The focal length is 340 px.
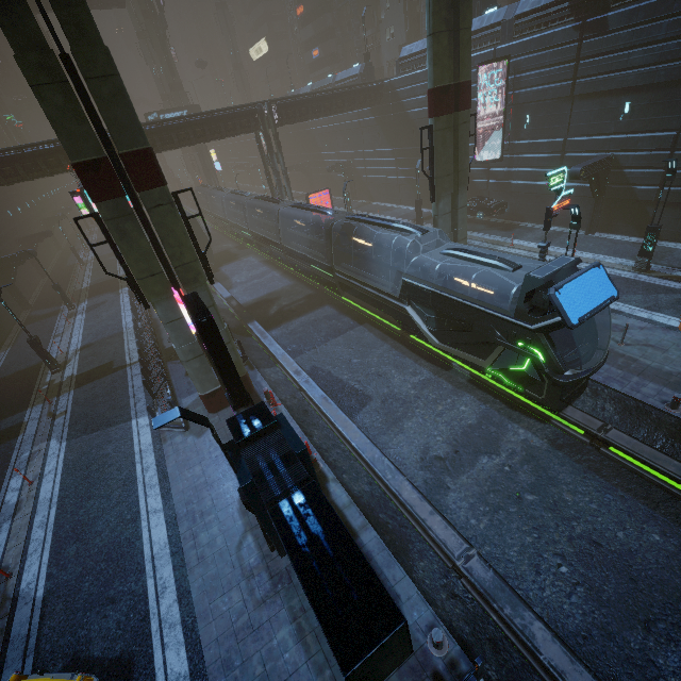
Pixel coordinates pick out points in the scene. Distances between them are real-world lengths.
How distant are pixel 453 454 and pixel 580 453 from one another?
4189 millimetres

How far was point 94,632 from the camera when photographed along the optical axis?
8.95m

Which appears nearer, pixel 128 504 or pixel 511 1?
pixel 128 504

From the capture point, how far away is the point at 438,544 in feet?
31.3

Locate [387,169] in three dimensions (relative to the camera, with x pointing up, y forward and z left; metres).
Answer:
(19.58, 39.03, -5.43)

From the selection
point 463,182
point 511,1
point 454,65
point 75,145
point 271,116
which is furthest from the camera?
point 511,1

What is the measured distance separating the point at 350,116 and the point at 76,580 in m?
46.4

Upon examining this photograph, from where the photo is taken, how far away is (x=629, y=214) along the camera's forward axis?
72.2 ft

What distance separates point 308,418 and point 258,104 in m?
28.8

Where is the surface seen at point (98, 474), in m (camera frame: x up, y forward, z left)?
(-5.31, 13.54, 9.63)

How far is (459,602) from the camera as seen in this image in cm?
879

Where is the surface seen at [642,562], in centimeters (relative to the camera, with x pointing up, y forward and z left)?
(-584, 896, -794)

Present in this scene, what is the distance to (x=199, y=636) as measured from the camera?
8.45 m

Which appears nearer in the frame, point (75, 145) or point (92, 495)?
point (75, 145)

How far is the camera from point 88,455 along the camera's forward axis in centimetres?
1449

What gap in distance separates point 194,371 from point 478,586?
12.0m

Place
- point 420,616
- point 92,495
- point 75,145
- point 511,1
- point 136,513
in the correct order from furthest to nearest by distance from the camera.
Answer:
1. point 511,1
2. point 92,495
3. point 136,513
4. point 75,145
5. point 420,616

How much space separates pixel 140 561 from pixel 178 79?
7123cm

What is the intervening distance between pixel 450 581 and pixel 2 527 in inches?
608

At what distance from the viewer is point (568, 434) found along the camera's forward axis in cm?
1242

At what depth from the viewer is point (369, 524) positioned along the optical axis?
9.98 metres

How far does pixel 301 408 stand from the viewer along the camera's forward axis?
623 inches
